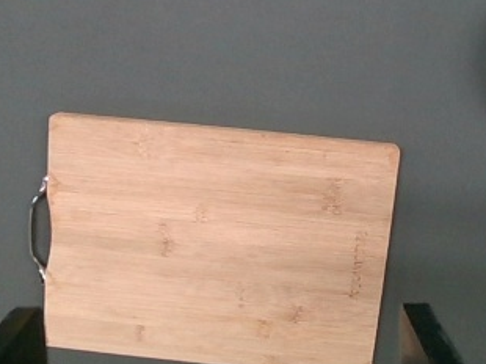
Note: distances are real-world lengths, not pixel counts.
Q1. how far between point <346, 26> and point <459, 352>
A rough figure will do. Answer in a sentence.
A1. I'd say 35 cm.

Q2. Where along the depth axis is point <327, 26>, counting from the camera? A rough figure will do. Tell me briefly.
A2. Depth: 55 cm.

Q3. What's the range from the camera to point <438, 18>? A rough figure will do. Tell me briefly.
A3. 54 cm or so.

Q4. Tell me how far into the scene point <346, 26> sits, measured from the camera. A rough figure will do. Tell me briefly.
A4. Approximately 55 cm.

